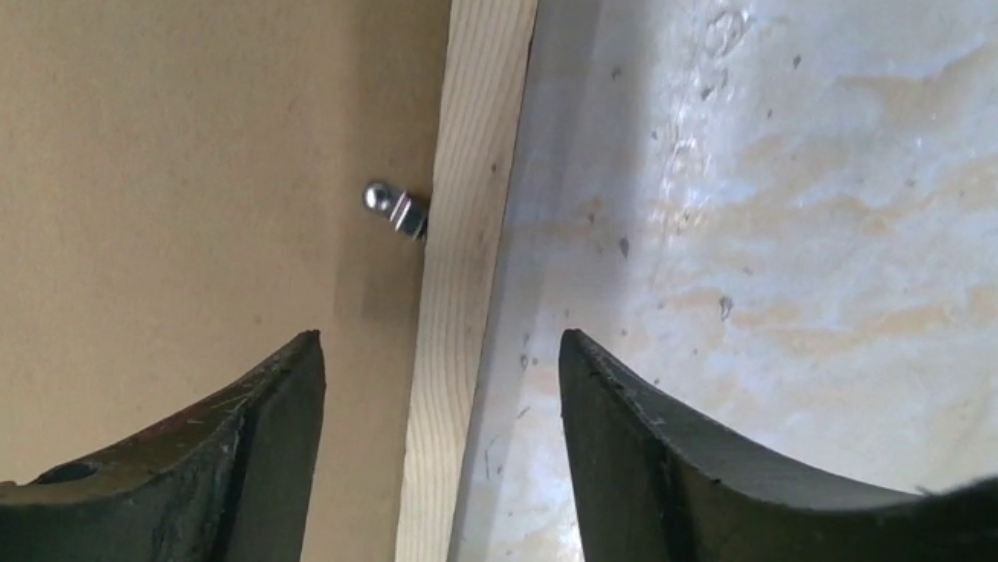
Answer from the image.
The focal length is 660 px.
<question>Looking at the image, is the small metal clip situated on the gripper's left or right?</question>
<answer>Left, I think.</answer>
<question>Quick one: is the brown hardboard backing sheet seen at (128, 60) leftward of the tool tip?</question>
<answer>Yes</answer>
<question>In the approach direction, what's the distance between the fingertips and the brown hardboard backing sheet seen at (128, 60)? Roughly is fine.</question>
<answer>About 4 cm.</answer>
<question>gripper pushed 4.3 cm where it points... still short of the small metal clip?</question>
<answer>No</answer>
